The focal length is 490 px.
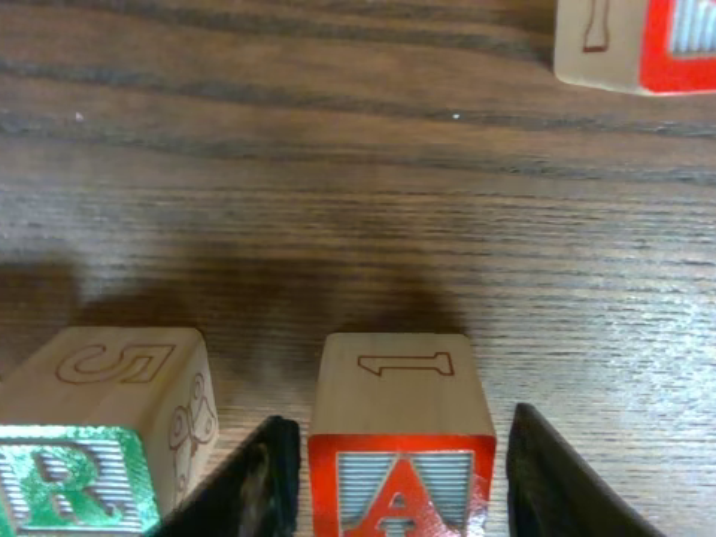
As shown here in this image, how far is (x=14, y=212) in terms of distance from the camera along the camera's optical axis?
97 millimetres

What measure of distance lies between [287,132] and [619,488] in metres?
0.117

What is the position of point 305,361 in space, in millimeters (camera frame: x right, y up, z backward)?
(-11, -20, -107)

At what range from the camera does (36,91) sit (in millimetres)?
87

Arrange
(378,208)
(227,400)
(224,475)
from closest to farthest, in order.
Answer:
(224,475), (378,208), (227,400)

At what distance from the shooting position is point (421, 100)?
84mm

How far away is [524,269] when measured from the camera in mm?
96

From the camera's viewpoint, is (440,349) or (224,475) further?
(440,349)

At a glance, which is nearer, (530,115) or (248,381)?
(530,115)

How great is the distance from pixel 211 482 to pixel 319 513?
0.97 inches

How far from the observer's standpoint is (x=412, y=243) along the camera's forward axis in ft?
0.311

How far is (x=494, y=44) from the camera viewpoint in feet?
0.261

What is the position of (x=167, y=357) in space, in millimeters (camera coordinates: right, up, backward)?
(-37, -17, -96)

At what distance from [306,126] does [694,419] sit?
11.0cm

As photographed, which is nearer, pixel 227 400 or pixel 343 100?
pixel 343 100

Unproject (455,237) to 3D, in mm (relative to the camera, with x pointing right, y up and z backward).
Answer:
(19, 6, -94)

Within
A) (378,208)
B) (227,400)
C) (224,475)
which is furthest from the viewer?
(227,400)

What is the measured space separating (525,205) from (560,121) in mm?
16

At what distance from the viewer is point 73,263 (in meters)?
0.100

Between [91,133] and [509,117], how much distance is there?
0.075 metres

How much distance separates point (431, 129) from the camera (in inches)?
3.38

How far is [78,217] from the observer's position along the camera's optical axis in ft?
0.316

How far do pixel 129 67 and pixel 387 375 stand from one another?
70 millimetres
